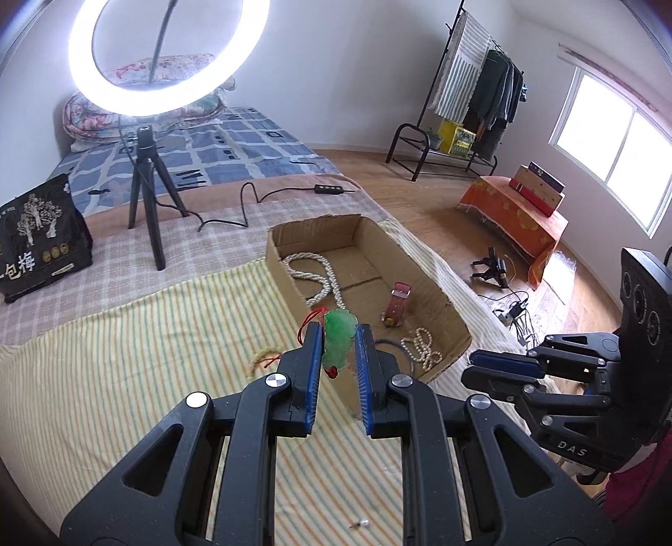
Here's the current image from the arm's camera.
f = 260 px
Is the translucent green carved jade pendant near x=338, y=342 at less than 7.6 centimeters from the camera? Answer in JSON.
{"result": false}
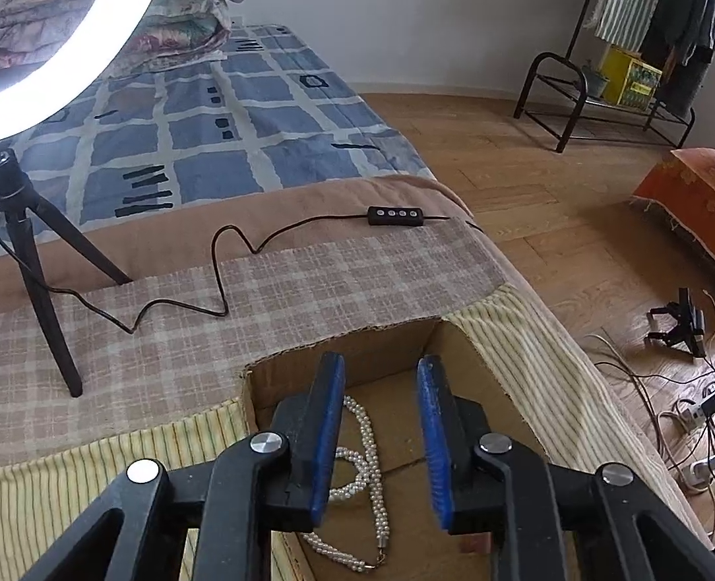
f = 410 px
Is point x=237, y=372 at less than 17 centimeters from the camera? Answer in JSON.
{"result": false}
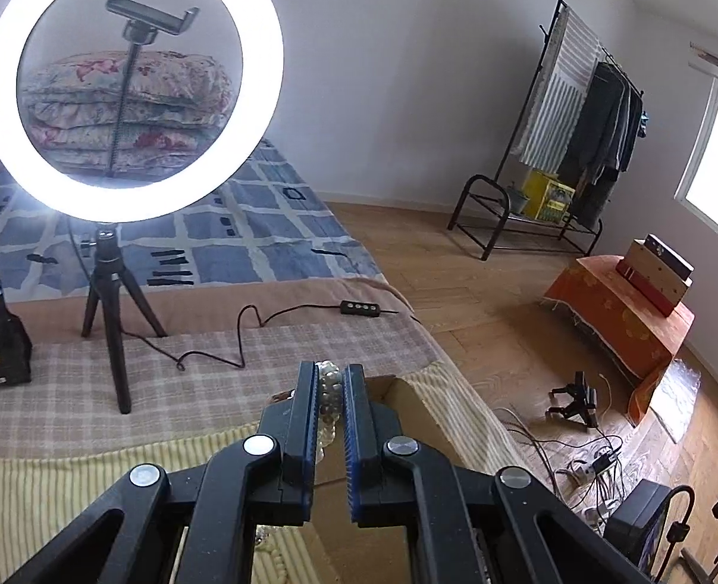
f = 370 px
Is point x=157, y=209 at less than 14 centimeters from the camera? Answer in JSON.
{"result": false}
